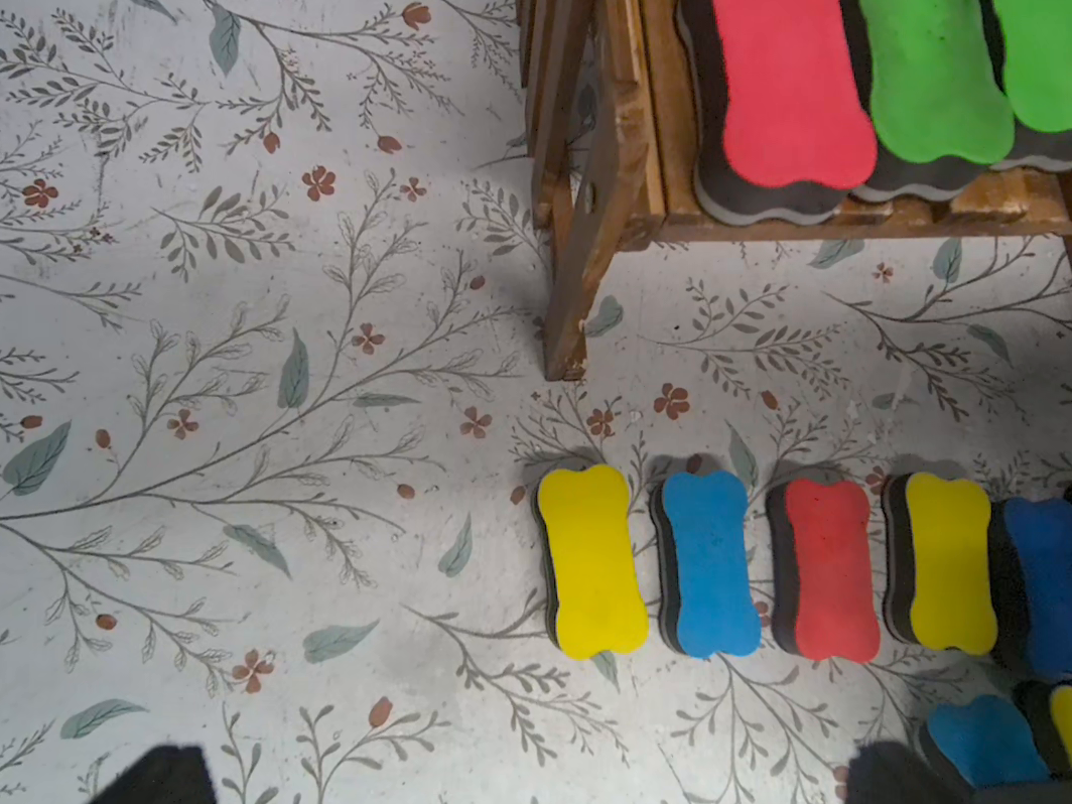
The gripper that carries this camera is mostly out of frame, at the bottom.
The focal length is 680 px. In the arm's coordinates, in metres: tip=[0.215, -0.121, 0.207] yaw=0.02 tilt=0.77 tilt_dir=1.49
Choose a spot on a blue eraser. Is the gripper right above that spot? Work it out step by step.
Blue eraser: at (709, 619)
Where the gripper would land: (472, 667)
Error right in the picture: about 0.095 m
Error up in the picture: about 0.017 m
Picture right, in the arm's axes = (cos(yaw), sin(yaw)) = (cos(0.02), sin(0.02)) = (1.000, 0.020)
Picture up, in the arm's axes = (-sin(yaw), cos(yaw)) = (-0.020, 1.000)
Move = error right * picture right + error up * picture up = 0.095 * (1.000, 0.020) + 0.017 * (-0.020, 1.000) = (0.095, 0.019) m
Goal = tip + move = (0.215, -0.121) + (0.095, 0.019) = (0.310, -0.102) m
Distance to move = sqrt(0.095^2 + 0.019^2) = 0.097 m
Lined up (within 0.02 m)? 0.097 >= 0.02, so no
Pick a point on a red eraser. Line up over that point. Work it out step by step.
Red eraser: at (796, 120)
Where the gripper would land: (472, 667)
Error right in the picture: about 0.068 m
Error up in the picture: about 0.124 m
Picture right, in the arm's axes = (cos(yaw), sin(yaw)) = (cos(0.02), sin(0.02)) = (1.000, 0.020)
Picture up, in the arm's axes = (-sin(yaw), cos(yaw)) = (-0.020, 1.000)
Move = error right * picture right + error up * picture up = 0.068 * (1.000, 0.020) + 0.124 * (-0.020, 1.000) = (0.066, 0.125) m
Goal = tip + move = (0.215, -0.121) + (0.066, 0.125) = (0.281, 0.004) m
Distance to move = sqrt(0.066^2 + 0.125^2) = 0.141 m
Lined up before moving (within 0.02 m)? 0.141 >= 0.02, so no
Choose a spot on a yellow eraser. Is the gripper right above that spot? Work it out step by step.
Yellow eraser: at (581, 498)
Where the gripper would land: (472, 667)
Error right in the picture: about 0.043 m
Error up in the picture: about 0.063 m
Picture right, in the arm's axes = (cos(yaw), sin(yaw)) = (cos(0.02), sin(0.02)) = (1.000, 0.020)
Picture up, in the arm's axes = (-sin(yaw), cos(yaw)) = (-0.020, 1.000)
Move = error right * picture right + error up * picture up = 0.043 * (1.000, 0.020) + 0.063 * (-0.020, 1.000) = (0.042, 0.064) m
Goal = tip + move = (0.215, -0.121) + (0.042, 0.064) = (0.257, -0.057) m
Distance to move = sqrt(0.042^2 + 0.064^2) = 0.077 m
Lined up (within 0.02 m)? 0.077 >= 0.02, so no
